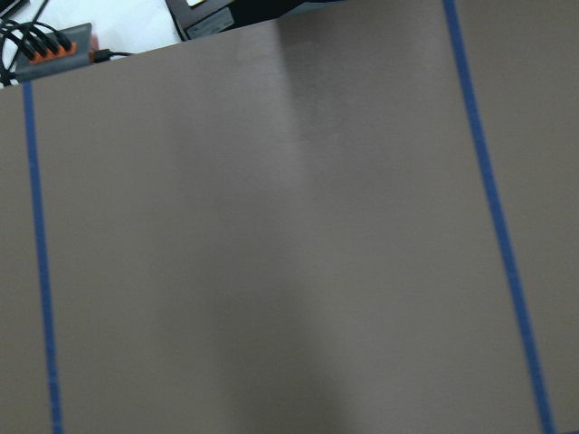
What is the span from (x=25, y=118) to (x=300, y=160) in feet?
0.882

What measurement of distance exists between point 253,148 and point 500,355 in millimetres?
266

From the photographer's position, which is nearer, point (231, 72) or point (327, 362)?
point (327, 362)

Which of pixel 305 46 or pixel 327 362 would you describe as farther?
pixel 305 46

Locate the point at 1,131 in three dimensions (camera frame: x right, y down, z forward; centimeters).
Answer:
(-27.9, -8.1, 40.2)

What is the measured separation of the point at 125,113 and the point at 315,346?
272 mm

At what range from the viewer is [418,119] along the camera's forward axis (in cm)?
36.0

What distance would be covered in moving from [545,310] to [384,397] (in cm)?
14.5

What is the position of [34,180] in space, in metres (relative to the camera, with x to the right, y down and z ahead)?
(-0.240, -0.033, 0.392)

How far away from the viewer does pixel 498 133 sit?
0.351 m

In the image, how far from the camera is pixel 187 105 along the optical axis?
38.4 centimetres

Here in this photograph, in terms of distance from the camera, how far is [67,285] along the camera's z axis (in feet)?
1.233

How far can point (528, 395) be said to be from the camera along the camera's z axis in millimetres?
326

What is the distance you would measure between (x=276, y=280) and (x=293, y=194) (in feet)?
0.248

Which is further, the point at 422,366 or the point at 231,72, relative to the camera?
the point at 231,72

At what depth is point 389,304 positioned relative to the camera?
34.5cm

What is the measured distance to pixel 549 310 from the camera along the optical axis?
33.1 centimetres

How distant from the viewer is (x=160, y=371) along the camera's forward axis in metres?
0.358

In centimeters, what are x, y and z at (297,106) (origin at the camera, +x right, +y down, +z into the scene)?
(0.6, -9.8, 37.3)

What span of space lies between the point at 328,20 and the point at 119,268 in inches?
11.49

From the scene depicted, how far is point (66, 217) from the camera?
0.384 meters
